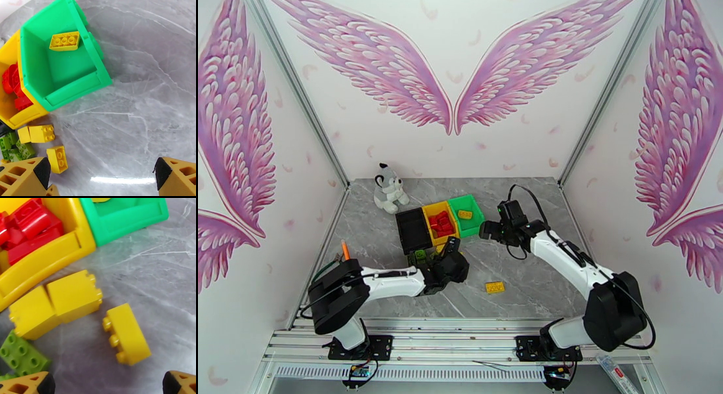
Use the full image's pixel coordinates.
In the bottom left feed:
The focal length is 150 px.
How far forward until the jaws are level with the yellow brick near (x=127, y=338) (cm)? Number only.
3.5
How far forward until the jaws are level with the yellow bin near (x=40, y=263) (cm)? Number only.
7.2
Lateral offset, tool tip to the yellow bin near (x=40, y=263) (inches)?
2.5 left
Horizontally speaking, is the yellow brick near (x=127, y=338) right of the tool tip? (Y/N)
Y
